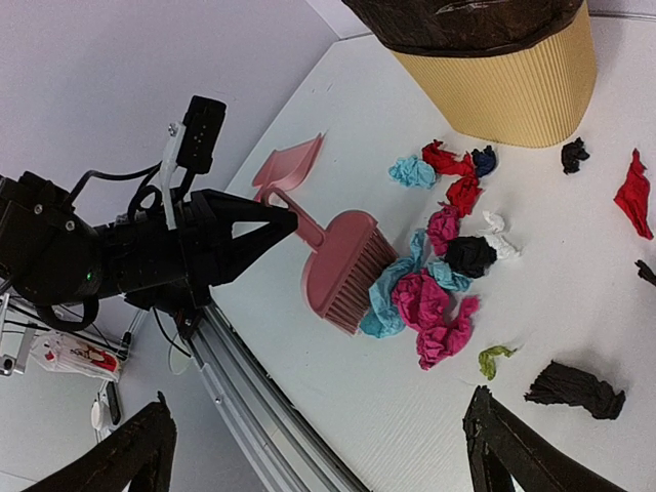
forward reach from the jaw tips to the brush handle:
9.2 inches
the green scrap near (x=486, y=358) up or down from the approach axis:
down
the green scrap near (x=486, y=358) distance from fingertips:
10.0 inches
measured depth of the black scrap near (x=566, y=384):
8.7 inches
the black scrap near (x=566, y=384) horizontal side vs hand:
right
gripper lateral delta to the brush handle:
0.3 inches to the left
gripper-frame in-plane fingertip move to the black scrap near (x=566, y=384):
7.8 inches to the right; 4.3 inches down
